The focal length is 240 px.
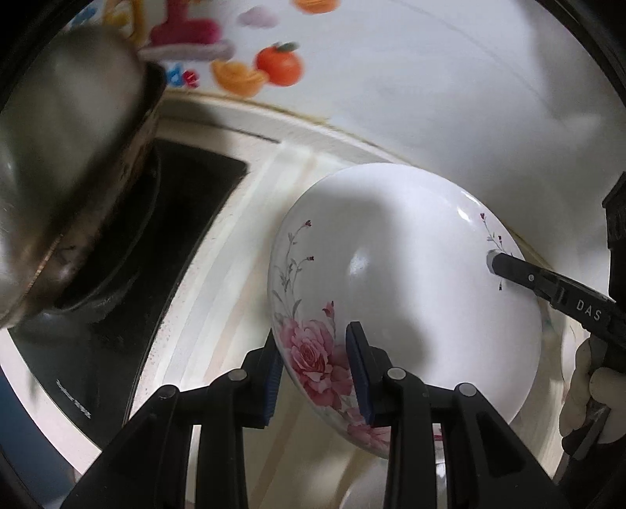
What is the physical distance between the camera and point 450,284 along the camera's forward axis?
0.173m

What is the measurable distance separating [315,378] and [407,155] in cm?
31.5

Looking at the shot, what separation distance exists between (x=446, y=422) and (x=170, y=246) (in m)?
0.285

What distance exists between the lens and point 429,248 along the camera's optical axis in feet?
0.596

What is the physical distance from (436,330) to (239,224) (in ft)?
0.771

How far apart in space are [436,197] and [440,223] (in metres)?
0.023

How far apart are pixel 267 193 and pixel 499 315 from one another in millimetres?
296

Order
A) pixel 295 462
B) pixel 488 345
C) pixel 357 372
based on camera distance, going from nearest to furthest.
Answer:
pixel 357 372
pixel 488 345
pixel 295 462

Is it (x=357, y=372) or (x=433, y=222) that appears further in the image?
(x=433, y=222)

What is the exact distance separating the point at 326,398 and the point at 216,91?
411 mm

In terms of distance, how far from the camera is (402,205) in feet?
0.578

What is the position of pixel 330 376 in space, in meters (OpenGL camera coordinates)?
(0.011, -0.061, -0.118)

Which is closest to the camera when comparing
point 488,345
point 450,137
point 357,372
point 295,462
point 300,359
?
point 357,372

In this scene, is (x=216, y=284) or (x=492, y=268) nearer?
(x=492, y=268)

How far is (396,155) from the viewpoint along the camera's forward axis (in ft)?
0.997

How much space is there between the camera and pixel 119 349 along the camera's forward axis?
0.603 feet

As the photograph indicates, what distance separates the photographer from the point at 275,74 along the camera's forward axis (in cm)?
23.8

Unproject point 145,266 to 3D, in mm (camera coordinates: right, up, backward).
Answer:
(-184, -3, -217)

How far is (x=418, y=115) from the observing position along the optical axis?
0.231 metres

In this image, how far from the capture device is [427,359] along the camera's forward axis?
0.488 feet

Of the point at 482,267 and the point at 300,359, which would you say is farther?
the point at 482,267

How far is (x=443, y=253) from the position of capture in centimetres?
18.1

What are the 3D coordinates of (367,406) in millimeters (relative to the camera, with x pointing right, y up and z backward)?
(20, -50, -71)
